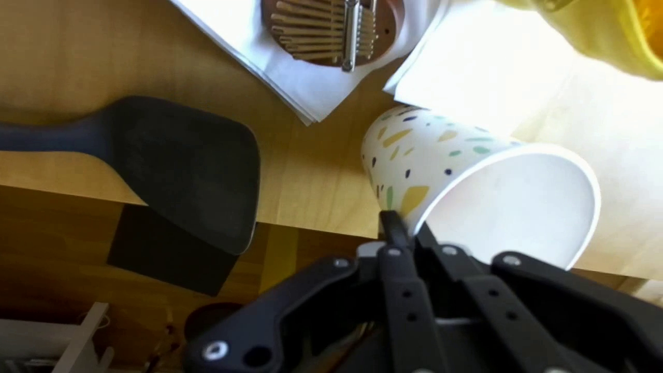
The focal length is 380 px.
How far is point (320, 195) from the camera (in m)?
0.282
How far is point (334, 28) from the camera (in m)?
0.189
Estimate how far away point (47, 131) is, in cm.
22.8
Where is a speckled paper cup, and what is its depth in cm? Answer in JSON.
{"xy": [401, 150], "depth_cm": 19.0}
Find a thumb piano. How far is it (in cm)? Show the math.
Location: (306, 36)
Endpoints: (271, 36), (394, 36)
Size in pixels = 394 − 271 = 123 px
Physical size ≈ 6.3 cm
Distance from the camera = focal length × physical size ÷ size in pixels = 380 × 6.3 ÷ 123 = 19.5 cm
